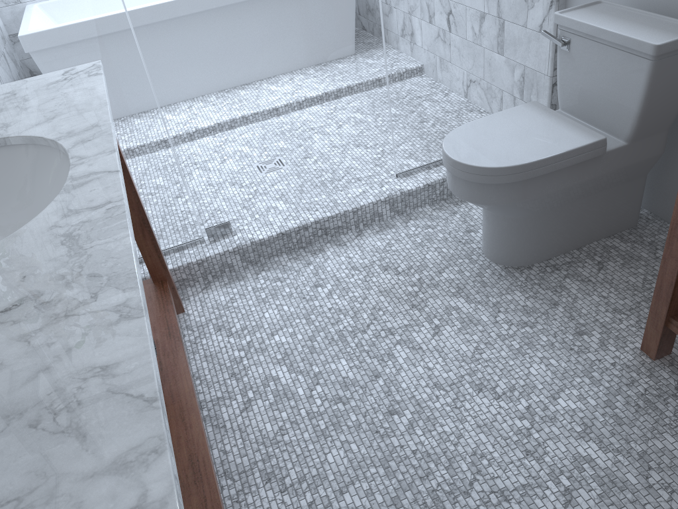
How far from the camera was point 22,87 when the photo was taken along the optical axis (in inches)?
63.5

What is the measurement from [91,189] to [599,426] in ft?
4.39

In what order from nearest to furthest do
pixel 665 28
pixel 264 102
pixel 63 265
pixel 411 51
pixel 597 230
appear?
pixel 63 265 → pixel 665 28 → pixel 597 230 → pixel 264 102 → pixel 411 51

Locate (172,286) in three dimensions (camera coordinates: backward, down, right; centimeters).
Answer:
(-205, 11, -58)

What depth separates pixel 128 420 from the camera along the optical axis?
2.03ft

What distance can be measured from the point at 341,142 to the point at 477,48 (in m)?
1.42

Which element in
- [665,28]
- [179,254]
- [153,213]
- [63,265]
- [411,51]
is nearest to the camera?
[63,265]

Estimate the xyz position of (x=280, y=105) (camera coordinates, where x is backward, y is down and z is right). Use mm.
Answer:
(-4553, -1153, -454)

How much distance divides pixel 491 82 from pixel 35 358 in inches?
183

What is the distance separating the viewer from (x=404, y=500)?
4.70 ft

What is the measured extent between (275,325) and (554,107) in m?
1.53

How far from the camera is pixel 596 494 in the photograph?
1.38 metres

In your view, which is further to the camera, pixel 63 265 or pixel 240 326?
pixel 240 326

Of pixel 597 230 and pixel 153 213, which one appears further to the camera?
pixel 153 213

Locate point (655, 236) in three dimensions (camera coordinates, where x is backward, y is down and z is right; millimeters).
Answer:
(-2093, -65, 1129)

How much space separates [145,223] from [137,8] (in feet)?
10.9

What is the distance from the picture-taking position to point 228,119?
4482mm

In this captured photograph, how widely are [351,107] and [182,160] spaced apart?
1.37 metres

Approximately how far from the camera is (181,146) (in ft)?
14.6

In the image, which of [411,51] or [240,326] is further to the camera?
[411,51]

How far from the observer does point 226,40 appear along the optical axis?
4.71m

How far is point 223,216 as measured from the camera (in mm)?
3967

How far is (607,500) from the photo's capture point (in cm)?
136
